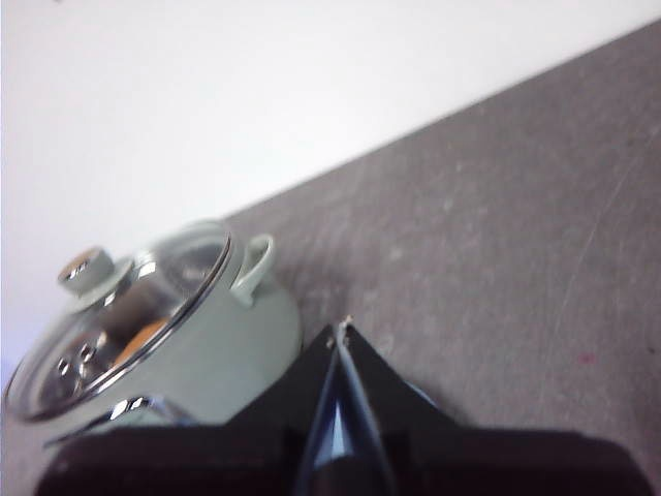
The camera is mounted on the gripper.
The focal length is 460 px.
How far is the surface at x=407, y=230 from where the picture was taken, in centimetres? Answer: 54.0
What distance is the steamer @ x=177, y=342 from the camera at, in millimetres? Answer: 344
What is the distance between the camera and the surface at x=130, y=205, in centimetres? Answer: 94.4
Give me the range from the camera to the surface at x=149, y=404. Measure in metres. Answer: 0.336
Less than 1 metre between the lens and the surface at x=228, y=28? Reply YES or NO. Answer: YES
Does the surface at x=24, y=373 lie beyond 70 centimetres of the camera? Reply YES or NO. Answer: NO
